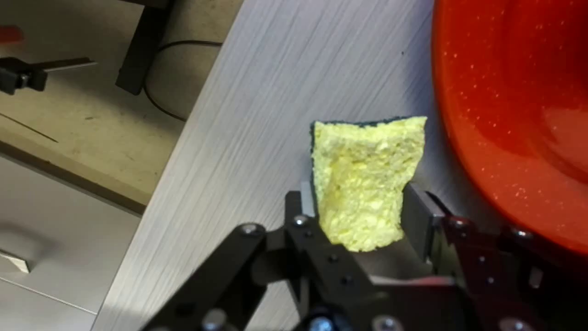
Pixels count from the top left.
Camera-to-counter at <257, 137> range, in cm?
18.0 cm or so.
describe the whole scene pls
A black gripper reaches in from the bottom, with its fingers on either side of a yellow sponge on a brushed grey surface. Part of a shiny red, speckled dish is at the right. On the left, past the edge of the surface, there's a beige floor with a black cable and a pale grey panel or cabinet.
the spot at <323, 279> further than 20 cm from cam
no
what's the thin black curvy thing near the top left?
It looks like a cable running near the edge of the grey surface.
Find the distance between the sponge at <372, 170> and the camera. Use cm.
About 15.7 cm.
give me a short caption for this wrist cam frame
Gripper at a sponge beside a red dish
